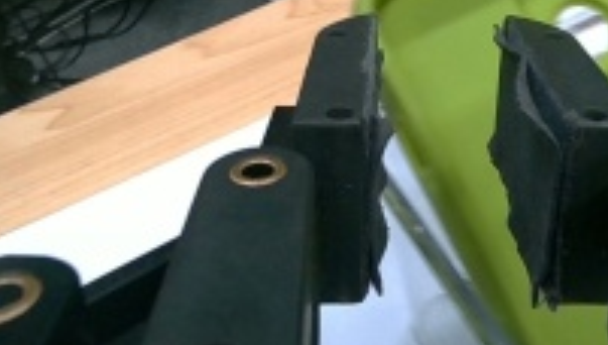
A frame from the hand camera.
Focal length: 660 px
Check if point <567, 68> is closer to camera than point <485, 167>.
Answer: yep
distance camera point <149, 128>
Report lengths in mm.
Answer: 288 mm
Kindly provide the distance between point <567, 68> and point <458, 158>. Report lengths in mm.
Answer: 30 mm
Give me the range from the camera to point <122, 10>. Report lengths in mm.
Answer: 1621 mm
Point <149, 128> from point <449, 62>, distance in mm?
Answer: 188 mm
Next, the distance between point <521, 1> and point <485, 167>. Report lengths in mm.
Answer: 41 mm
